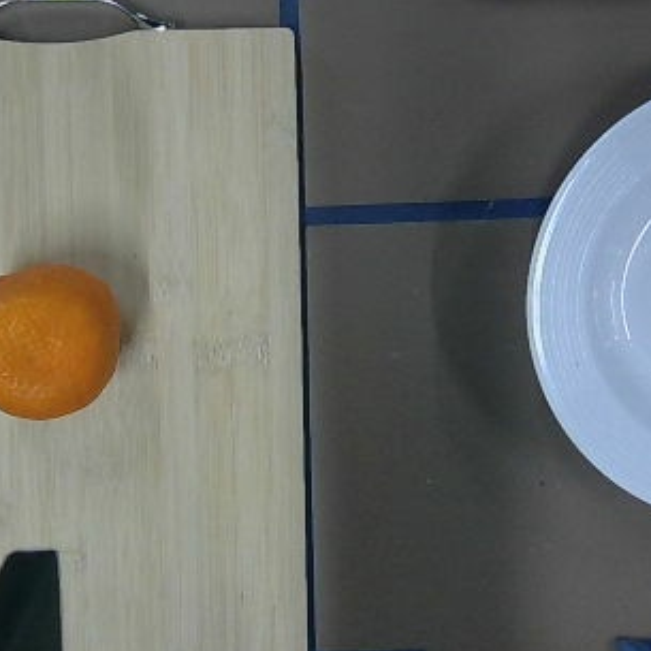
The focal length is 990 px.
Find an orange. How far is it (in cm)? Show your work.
Pixel: (45, 325)
Edges: (42, 265), (42, 419)
Size in the image = 419 - 265 = 154 px
Physical size: about 7.2 cm
Distance = focal length * physical size / size in the image = 990 * 7.2 / 154 = 46.3 cm
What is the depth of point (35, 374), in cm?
44.9
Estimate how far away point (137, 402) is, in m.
0.519
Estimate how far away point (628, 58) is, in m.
0.509
